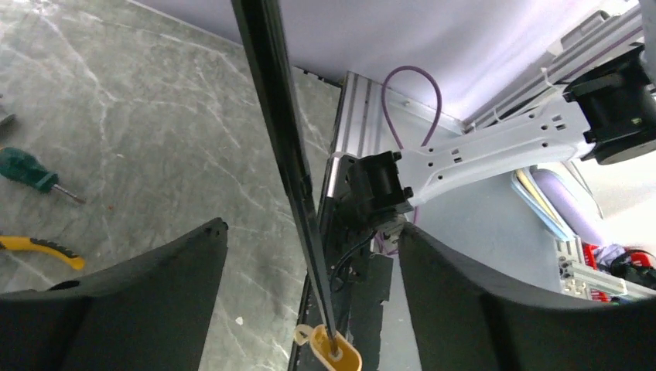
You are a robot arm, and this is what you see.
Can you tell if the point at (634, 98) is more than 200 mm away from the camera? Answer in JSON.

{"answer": true}

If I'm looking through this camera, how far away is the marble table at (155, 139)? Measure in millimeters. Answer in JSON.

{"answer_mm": 460}

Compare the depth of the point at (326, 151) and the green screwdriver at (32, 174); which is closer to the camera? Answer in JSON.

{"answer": "green screwdriver at (32, 174)"}

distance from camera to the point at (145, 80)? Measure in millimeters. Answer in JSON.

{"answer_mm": 487}

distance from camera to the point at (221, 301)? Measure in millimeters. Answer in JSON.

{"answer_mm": 414}

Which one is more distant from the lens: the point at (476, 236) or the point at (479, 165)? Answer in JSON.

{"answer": "point at (476, 236)"}

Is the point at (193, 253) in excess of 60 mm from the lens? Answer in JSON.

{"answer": true}

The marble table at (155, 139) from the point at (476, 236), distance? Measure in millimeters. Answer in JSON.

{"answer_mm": 554}

